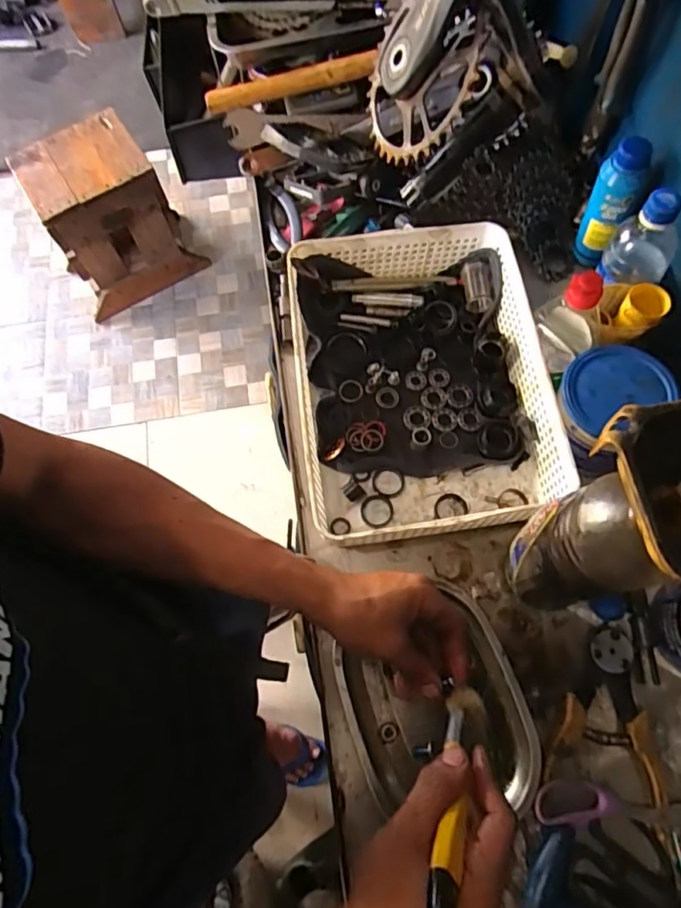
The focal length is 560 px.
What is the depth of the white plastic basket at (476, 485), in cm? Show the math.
Endpoints: (438, 226), (436, 535)
Real size ≈ 33.1 cm
Apparent size = √((438 − 436)² + (535 − 226)²) = 309 px
Distance from the camera = focal length × real size / apparent size = 560 × 33.1 / 309 = 60.0 cm
